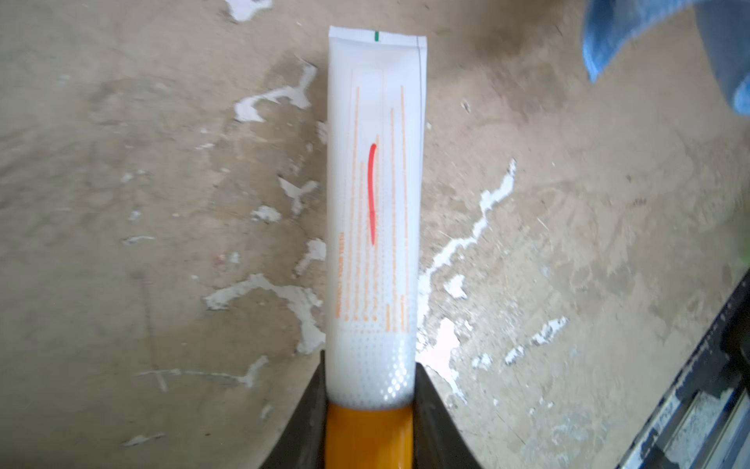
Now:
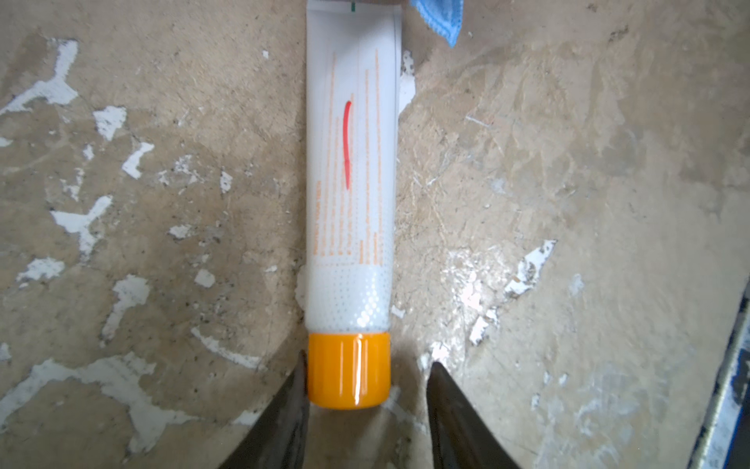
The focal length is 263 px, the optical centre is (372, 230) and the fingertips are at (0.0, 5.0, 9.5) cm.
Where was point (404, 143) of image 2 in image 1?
[498, 221]
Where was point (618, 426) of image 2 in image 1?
[573, 445]
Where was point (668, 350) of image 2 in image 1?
[612, 412]
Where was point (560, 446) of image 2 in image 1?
[538, 444]
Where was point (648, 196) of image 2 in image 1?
[628, 313]
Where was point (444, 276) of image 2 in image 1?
[500, 314]
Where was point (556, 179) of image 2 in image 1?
[578, 280]
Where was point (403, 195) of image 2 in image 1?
[489, 254]
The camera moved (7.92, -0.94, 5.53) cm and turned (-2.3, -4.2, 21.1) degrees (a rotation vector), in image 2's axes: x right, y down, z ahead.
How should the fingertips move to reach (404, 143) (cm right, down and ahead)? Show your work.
Same point in image 1: (498, 221)
Lens distortion: small
Corrected for the turn = (498, 221) rotated by (2.3, 4.2, -21.1) degrees = (509, 160)
Parallax in x = 509 − 404 = 105 px
Pixels from centre = 509 − 372 = 137 px
Depth = (focal length × move right − pixels from centre × move ahead) ÷ parallax = (263 × 7.92 − 137 × 5.53) ÷ 105 = (2082.96 − 757.61) ÷ 105 = 1325.35 ÷ 105 = 12.6 cm
Right of the camera ≈ 1.5 cm
Down from the camera ≈ -3.9 cm
Offset = (right, down, depth) − fingertips = (1.5, -3.9, 12.6) − (0.0, 5.0, 9.5) = (1.5, -8.9, 3.1) cm
Between the fingers? no
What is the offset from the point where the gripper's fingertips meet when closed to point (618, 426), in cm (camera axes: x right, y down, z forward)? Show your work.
Same point in image 1: (573, 445)
Lens distortion: small, but non-square pixels can throw off triangulation
Depth ≈ 10.9 cm
Right of the camera ≈ 10.3 cm
Down from the camera ≈ 7.6 cm
Offset = (right, down, depth) − fingertips = (10.3, 7.6, 10.9) − (0.0, 5.0, 9.5) = (10.3, 2.6, 1.4) cm
Between the fingers? no
